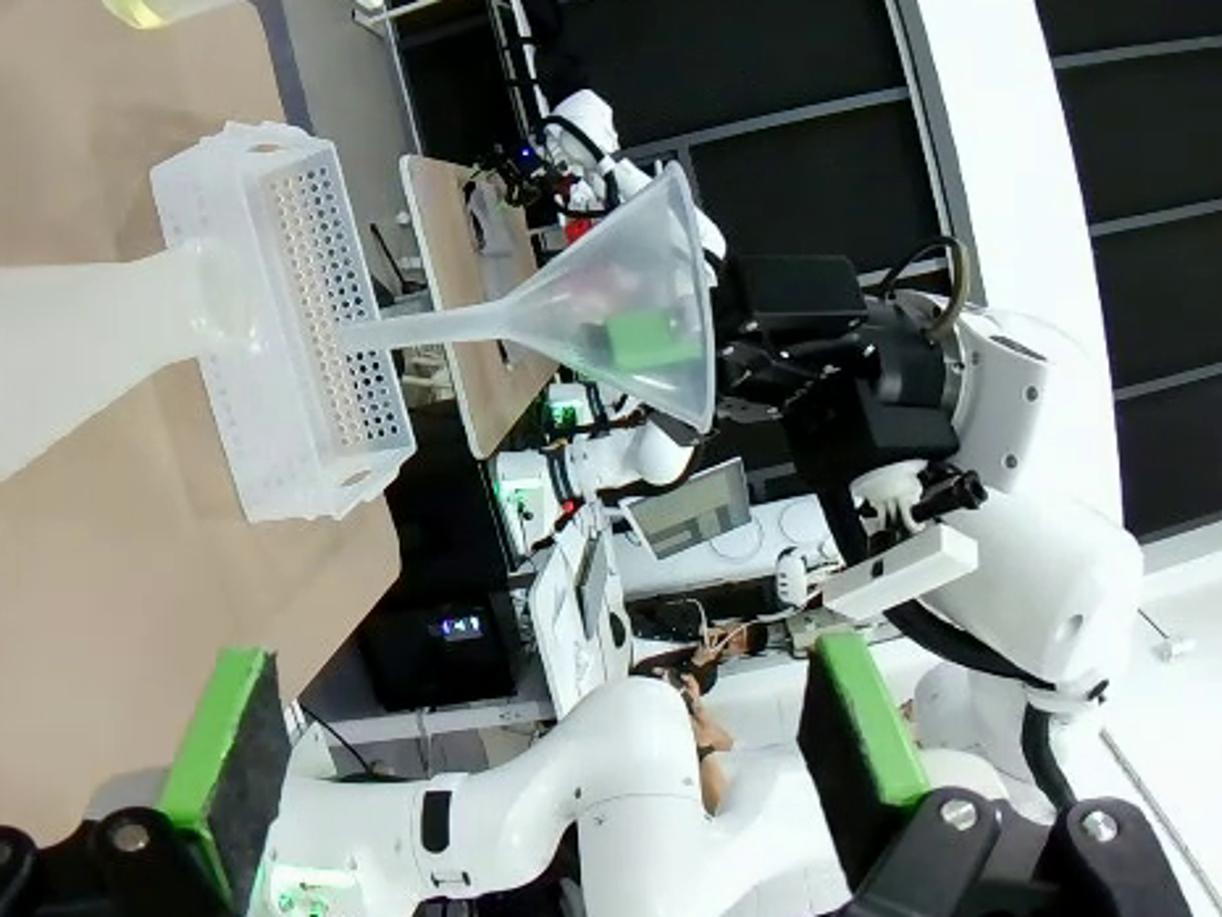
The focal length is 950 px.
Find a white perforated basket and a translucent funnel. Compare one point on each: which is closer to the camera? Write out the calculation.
White perforated basket: at (298, 469), depth ≈ 64.2 cm
Translucent funnel: at (618, 306), depth ≈ 34.0 cm
Comparison: 34.0 < 64.2
Answer: translucent funnel
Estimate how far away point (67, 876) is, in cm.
9.5
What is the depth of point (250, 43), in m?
0.852
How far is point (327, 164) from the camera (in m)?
0.801
